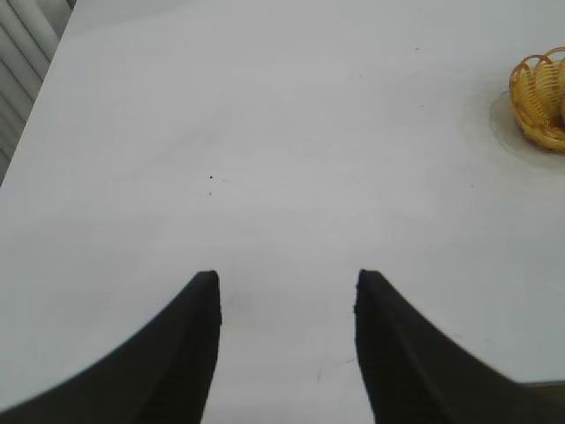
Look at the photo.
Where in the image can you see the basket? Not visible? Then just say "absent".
(x=538, y=102)
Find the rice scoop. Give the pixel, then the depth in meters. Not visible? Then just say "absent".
absent
